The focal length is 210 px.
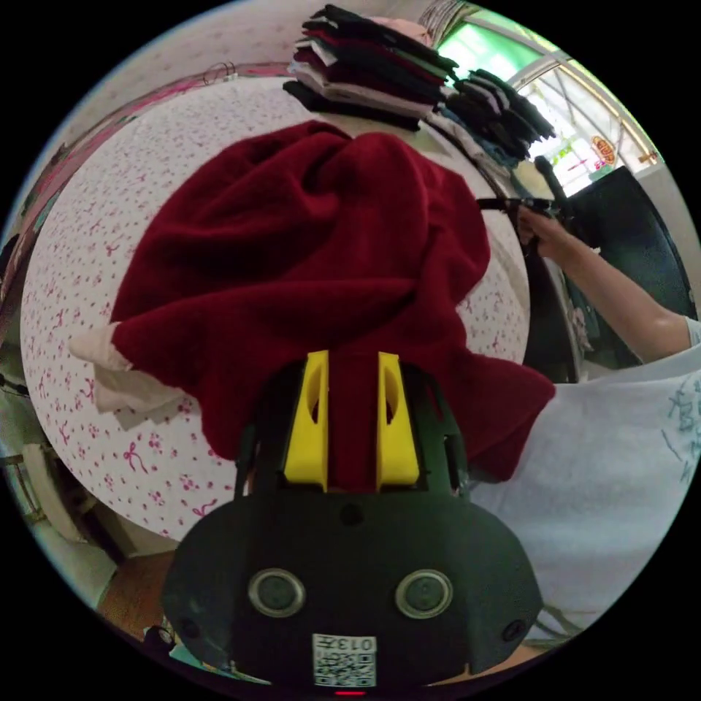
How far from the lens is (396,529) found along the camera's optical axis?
4.2 centimetres

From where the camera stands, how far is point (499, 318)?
316 mm

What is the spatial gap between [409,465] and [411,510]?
0.065 feet

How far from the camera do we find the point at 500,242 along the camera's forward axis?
0.388 m

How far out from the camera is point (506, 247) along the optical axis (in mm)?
395

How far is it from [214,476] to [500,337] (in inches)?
17.44

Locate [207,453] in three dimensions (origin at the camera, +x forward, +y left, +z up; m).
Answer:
(0.143, 0.130, -0.086)

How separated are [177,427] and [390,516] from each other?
0.192 m

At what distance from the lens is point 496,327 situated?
306mm

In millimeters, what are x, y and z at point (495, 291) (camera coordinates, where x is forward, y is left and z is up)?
(326, -272, 122)

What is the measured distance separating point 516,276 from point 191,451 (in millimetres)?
658

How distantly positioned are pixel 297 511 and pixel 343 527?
0.013 meters

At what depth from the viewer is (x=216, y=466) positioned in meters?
0.144

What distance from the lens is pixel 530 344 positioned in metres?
0.356

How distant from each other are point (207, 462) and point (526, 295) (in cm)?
65.7

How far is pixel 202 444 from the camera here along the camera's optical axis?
0.144m

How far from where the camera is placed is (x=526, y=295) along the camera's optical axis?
0.390 m

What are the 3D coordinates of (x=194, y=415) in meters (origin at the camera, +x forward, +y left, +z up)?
(0.145, 0.139, -0.052)
